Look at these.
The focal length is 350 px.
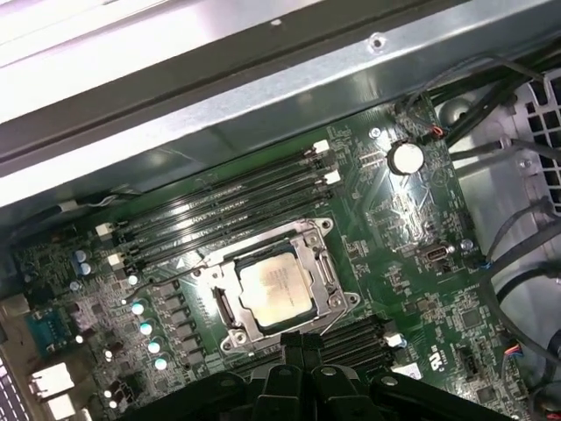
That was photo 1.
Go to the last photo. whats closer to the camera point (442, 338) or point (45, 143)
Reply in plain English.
The nearer one is point (45, 143).
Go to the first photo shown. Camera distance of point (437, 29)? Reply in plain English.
It's 88mm away.
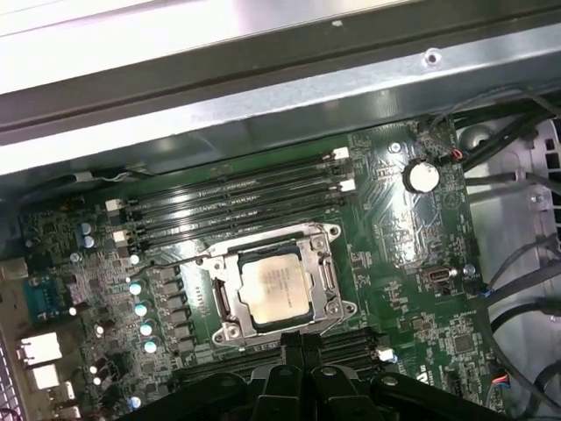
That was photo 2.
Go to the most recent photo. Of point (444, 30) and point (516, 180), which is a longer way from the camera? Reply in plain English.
That's point (516, 180).
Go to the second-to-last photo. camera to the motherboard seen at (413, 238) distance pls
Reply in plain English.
Around 245mm.
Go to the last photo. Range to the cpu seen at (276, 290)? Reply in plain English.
237mm or so.
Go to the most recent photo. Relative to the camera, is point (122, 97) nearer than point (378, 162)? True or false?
True.
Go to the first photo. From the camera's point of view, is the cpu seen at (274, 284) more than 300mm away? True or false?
False.
